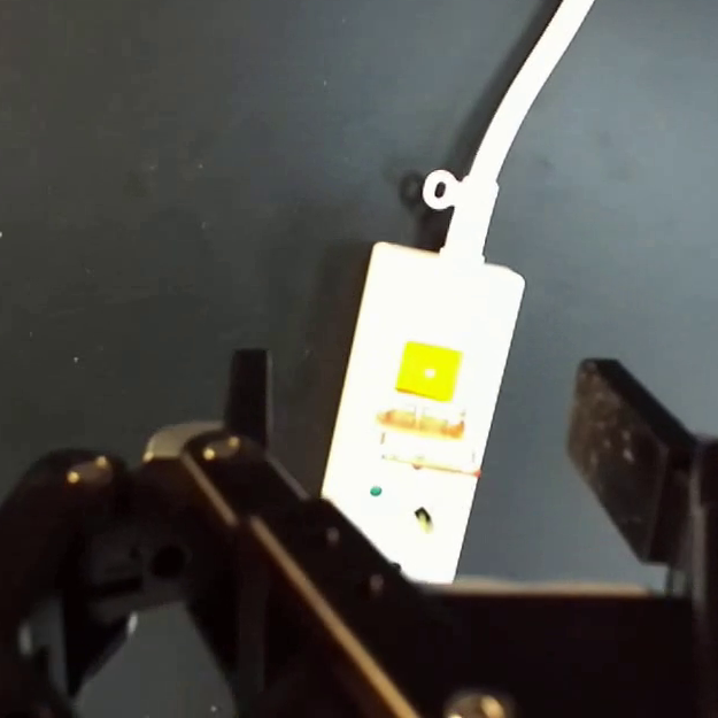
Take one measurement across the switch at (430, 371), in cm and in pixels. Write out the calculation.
Real size ≈ 2.1 cm
Edge pixels: (401, 365), (456, 377)
Size in the image = √((456 - 401)² + (377 - 365)²) = 56 px
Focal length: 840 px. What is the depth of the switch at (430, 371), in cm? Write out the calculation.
Depth = focal length × real size / size in the image = 840 × 2.1 / 56 = 31.5 cm
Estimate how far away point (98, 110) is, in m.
0.321
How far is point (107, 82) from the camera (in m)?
0.319
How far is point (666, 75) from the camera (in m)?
0.317
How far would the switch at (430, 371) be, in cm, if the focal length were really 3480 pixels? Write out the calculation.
Depth = focal length × real size / size in the image = 3480 × 2.1 / 56 = 130.5 cm
